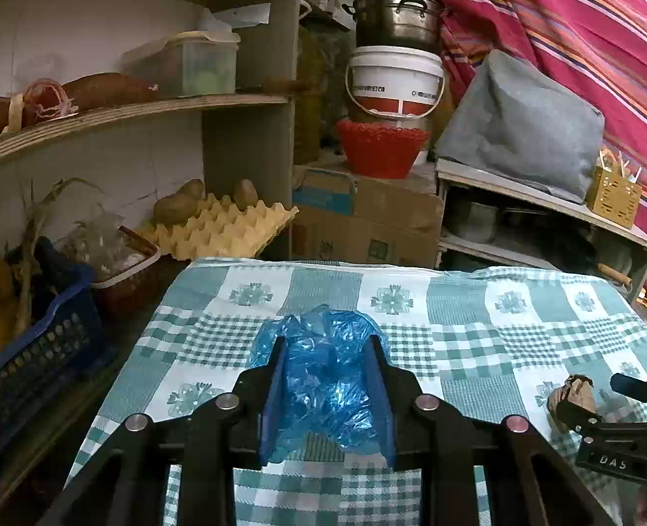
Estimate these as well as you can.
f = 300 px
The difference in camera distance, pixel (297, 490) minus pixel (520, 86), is -44.3 centimetres.
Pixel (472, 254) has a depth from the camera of 78.3 centimetres.
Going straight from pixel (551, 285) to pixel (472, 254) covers 42.8 centimetres.
